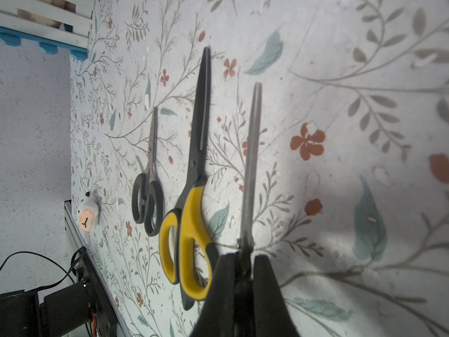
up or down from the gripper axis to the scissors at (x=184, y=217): down
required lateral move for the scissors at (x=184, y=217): left
